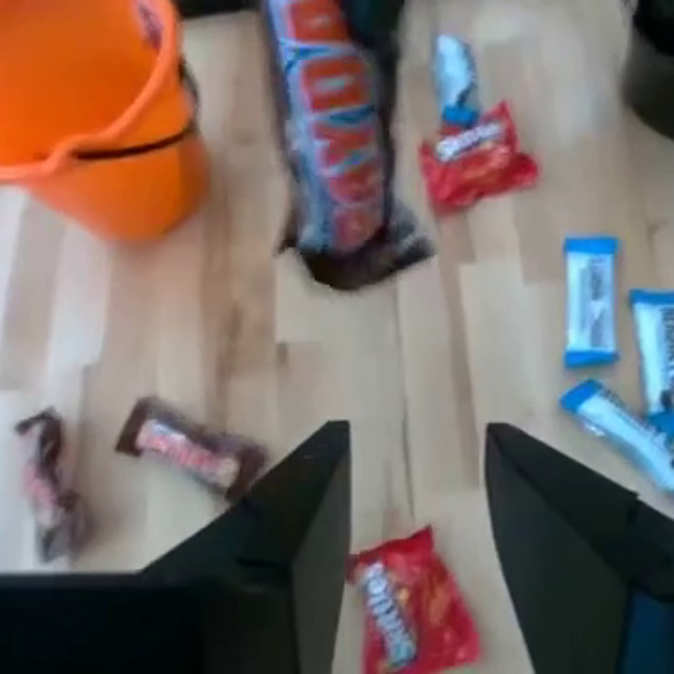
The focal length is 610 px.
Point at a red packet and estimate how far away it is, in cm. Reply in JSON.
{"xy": [420, 628], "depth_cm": 34.2}
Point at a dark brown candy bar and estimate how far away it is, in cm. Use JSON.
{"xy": [62, 525], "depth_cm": 38.3}
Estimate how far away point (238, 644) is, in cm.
4.1
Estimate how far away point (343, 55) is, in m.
0.095
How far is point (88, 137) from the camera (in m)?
0.333
